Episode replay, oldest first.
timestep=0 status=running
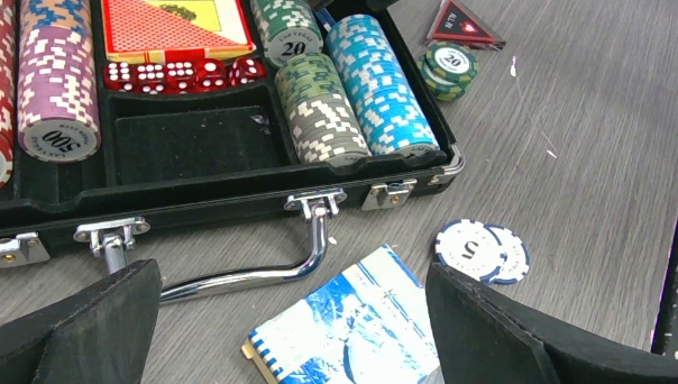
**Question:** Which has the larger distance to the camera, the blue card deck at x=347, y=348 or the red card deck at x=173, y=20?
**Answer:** the red card deck

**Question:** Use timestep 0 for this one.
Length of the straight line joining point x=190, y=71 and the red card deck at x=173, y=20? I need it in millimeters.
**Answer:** approx. 45 millimeters

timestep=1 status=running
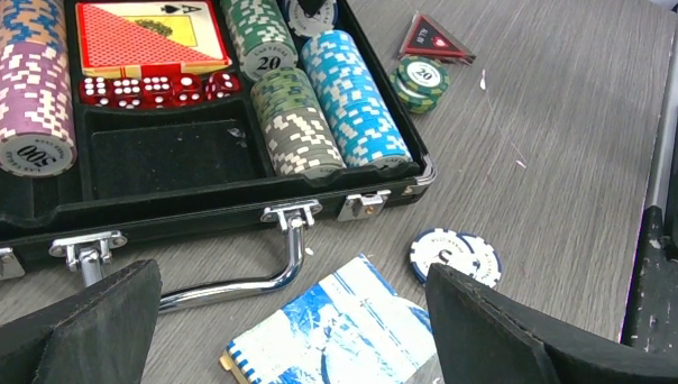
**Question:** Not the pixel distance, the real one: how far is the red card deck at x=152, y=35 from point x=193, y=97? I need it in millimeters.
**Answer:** approx. 56 millimeters

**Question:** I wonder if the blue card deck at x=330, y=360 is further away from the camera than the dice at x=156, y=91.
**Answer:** no

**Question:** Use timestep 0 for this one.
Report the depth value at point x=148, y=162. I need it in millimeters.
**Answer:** approx. 274 millimeters

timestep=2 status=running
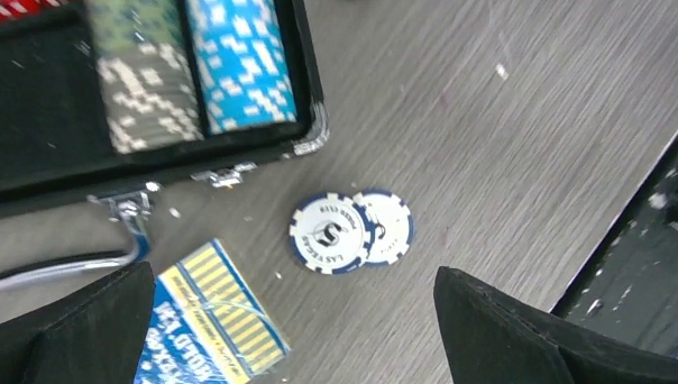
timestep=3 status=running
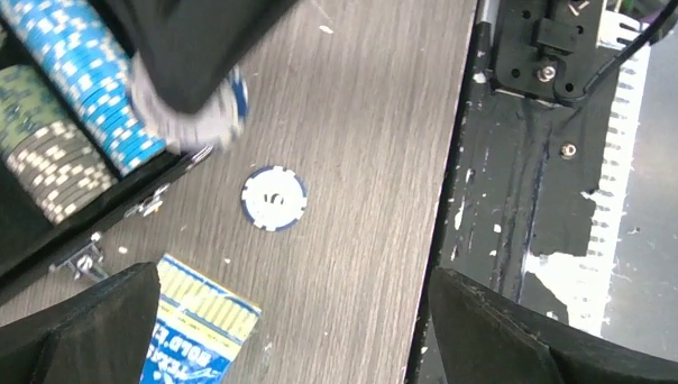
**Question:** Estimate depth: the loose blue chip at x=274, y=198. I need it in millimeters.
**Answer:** approx. 299 millimeters

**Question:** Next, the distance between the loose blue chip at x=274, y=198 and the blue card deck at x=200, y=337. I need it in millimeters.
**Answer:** approx. 93 millimeters

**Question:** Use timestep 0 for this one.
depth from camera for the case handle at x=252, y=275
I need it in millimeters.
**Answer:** approx. 250 millimeters

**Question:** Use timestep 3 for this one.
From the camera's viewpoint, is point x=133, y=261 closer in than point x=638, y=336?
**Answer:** yes

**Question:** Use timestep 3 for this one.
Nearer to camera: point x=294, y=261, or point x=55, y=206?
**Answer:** point x=55, y=206

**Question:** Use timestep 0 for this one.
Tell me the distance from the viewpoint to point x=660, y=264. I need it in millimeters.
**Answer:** approx. 332 millimeters

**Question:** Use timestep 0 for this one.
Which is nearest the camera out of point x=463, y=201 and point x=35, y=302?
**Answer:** point x=35, y=302

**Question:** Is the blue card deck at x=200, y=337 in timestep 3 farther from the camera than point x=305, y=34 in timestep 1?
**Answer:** no

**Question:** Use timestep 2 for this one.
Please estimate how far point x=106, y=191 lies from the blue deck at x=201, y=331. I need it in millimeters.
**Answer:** approx. 77 millimeters

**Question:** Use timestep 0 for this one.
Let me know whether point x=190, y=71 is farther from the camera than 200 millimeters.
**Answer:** yes

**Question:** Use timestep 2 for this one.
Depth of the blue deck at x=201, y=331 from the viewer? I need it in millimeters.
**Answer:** approx. 219 millimeters

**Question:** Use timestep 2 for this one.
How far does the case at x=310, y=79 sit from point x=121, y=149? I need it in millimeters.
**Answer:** approx. 88 millimeters

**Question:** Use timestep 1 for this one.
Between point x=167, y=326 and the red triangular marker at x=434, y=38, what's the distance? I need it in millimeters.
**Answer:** approx. 323 millimeters

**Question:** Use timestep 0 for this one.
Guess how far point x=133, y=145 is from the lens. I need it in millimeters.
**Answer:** approx. 278 millimeters

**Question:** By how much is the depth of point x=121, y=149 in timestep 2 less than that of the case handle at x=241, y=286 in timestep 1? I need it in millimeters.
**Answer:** 52 millimeters

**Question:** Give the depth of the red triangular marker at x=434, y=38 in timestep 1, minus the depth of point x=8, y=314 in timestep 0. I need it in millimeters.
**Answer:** 211 millimeters

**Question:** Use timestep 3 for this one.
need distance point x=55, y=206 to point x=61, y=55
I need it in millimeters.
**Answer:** approx. 75 millimeters

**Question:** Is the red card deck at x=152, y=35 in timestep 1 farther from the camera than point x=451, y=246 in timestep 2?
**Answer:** yes

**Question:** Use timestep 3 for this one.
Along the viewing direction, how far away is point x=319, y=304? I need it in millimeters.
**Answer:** approx. 307 millimeters

